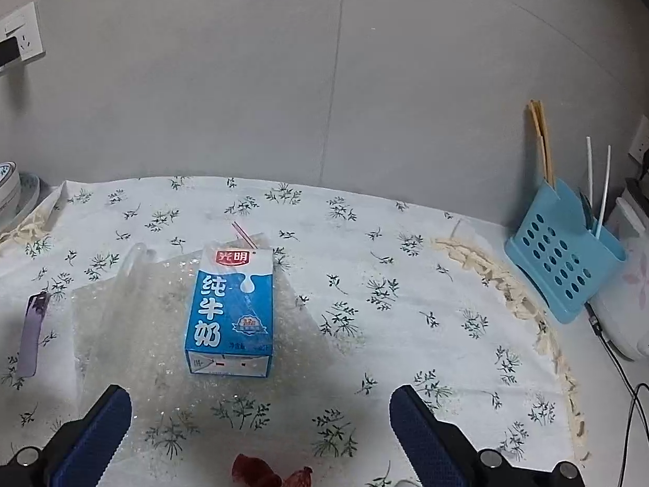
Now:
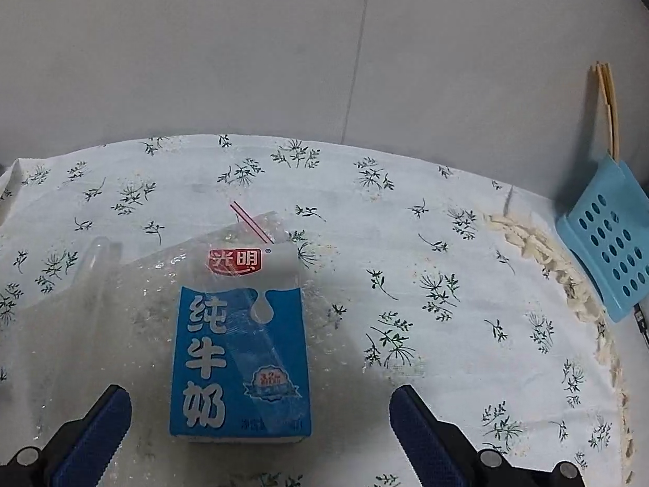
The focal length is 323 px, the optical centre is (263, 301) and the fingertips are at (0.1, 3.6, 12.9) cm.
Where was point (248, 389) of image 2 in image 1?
[235, 326]
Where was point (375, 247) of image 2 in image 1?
[335, 260]
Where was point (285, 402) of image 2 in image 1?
[256, 335]
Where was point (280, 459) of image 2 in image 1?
[255, 390]
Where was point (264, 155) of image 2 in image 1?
[260, 194]
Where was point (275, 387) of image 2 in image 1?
[251, 327]
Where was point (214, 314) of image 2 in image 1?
[218, 286]
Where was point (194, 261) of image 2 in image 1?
[206, 257]
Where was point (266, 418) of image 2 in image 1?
[245, 342]
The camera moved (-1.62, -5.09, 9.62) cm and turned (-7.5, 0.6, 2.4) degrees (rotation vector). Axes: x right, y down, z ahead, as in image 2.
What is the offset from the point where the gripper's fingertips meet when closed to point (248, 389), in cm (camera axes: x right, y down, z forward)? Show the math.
In image 1: (235, 326)
Lens distortion: small
Without the rotation = (235, 326) rotated by (7.5, -0.6, -2.4) degrees = (232, 285)
Shift in y = 285 - 389 = -104 px
Pixels from centre = 285 - 301 = -16 px
Depth = (focal length · move down - pixels from centre · move ahead) / shift = (323 · (-5.09) - (-16) · 9.62) / (-104) = (-1644.07 - (-153.92)) / (-104) = -1490.15 / (-104) = 14.3 cm
Right of the camera = (x - centre x) · depth / focal length = (248 - 263) · 14.3 / 323 = -0.7 cm
Down from the camera = (y - centre y) · depth / focal length = (389 - 301) · 14.3 / 323 = 3.9 cm
Offset = (right, down, depth) - fingertips = (-0.7, 3.9, 14.3) - (0.1, 3.6, 12.9) = (-0.8, 0.3, 1.4) cm
Between the fingers? maybe
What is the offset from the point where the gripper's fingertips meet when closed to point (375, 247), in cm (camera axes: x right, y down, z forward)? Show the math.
In image 1: (335, 260)
Lens distortion: too large to triangulate
Depth by eye ≈ 24.2 cm
Right of the camera ≈ 8.9 cm
Down from the camera ≈ -4.2 cm
Offset = (right, down, depth) - fingertips = (8.9, -4.2, 24.2) - (0.1, 3.6, 12.9) = (8.8, -7.8, 11.3) cm
Between the fingers? no
